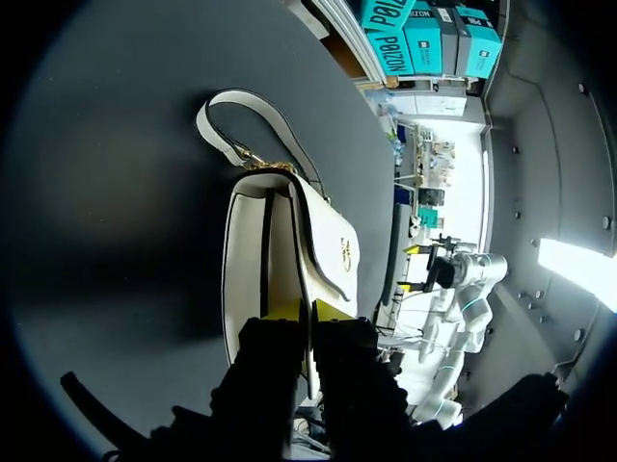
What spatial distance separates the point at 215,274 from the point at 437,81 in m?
4.881

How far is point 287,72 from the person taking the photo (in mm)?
187

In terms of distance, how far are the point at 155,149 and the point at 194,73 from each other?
0.067m

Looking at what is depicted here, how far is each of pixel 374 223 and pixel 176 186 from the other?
53.3cm

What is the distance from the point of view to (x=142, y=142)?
3.39 inches

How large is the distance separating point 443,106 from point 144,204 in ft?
17.657

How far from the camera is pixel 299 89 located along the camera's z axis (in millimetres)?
209

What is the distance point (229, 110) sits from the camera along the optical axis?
0.139 metres

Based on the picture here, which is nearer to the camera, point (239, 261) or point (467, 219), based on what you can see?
point (239, 261)

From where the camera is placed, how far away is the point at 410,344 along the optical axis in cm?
176.5

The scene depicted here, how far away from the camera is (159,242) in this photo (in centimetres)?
10.8

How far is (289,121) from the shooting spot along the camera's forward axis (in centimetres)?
20.4

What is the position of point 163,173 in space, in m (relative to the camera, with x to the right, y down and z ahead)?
(-0.093, -0.036, 0.104)

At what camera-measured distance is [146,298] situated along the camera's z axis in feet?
0.321

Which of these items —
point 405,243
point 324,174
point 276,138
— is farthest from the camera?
point 405,243

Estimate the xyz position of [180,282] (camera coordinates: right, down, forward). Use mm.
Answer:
(-91, 38, 122)

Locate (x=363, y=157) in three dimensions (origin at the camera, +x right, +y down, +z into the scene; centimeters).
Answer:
(12.7, -16.3, 43.2)

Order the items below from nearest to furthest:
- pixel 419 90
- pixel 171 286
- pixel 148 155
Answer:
pixel 148 155 → pixel 171 286 → pixel 419 90

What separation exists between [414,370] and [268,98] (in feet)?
18.228

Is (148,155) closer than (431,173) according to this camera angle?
Yes

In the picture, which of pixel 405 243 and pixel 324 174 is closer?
pixel 324 174

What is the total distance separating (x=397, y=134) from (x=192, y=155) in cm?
539.0

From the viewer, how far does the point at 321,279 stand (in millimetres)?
125
